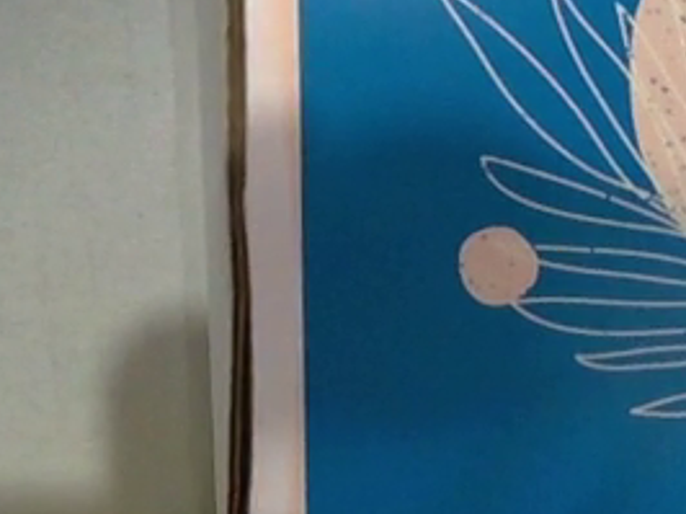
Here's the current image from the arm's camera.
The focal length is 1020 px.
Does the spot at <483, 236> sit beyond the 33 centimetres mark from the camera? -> yes
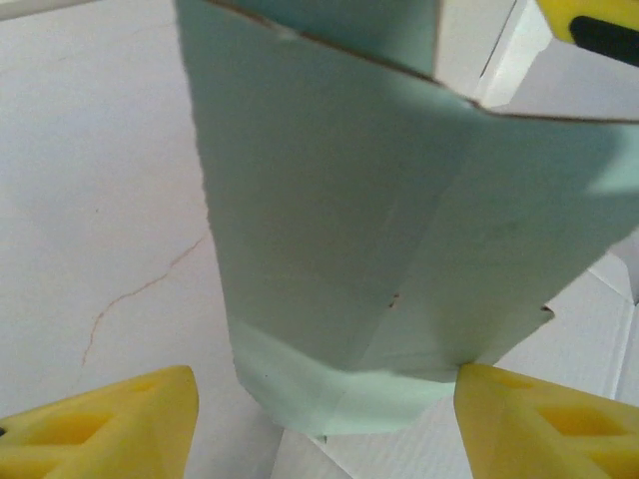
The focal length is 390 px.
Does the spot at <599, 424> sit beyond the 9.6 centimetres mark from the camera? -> no
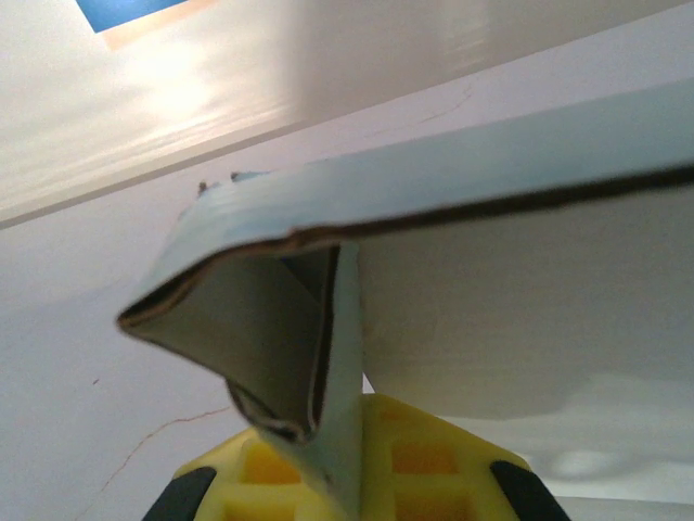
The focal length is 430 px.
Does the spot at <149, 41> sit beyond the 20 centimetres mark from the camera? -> yes
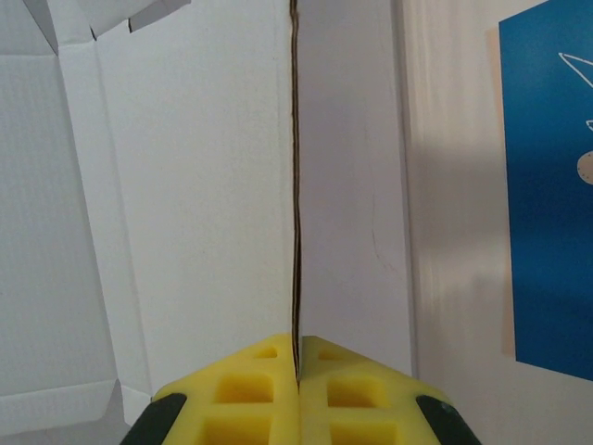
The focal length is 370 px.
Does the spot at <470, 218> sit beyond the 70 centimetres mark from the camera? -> no
